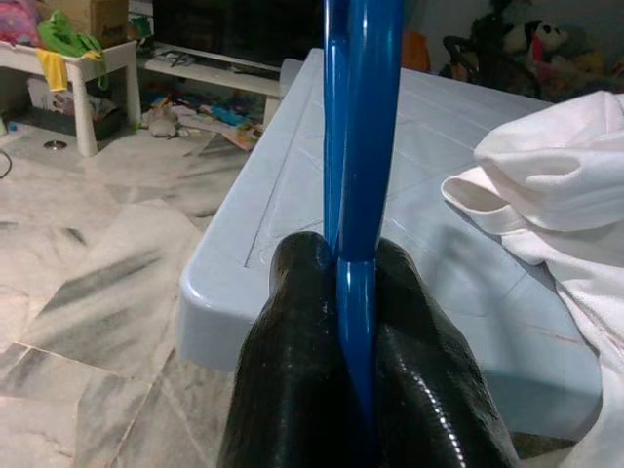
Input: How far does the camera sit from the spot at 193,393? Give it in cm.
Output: 93.7cm
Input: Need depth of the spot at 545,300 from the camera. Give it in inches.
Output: 9.5in
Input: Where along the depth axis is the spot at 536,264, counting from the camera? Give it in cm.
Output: 27.0cm
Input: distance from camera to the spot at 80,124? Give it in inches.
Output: 63.7in
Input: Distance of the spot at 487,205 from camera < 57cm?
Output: yes
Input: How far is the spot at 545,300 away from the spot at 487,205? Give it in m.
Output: 0.096m
